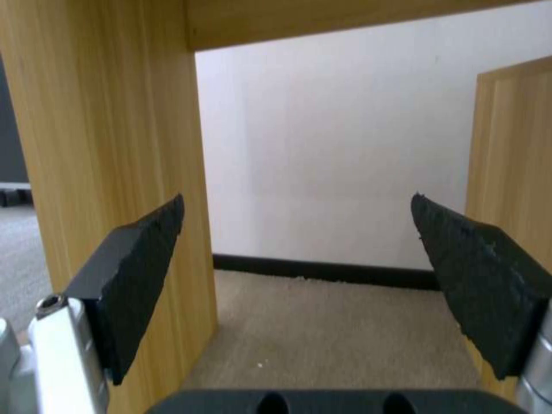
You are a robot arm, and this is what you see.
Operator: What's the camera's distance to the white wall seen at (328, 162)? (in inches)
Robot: 34.9 inches.
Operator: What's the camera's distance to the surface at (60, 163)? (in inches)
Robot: 14.2 inches.
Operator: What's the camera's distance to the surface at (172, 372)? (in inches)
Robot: 23.3 inches.
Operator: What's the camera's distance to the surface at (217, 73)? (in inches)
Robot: 36.4 inches.
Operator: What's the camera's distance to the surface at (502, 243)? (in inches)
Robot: 3.3 inches.
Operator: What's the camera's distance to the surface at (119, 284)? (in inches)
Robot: 2.9 inches.
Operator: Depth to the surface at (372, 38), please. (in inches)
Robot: 30.9 inches.
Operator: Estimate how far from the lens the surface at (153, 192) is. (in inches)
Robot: 20.8 inches.
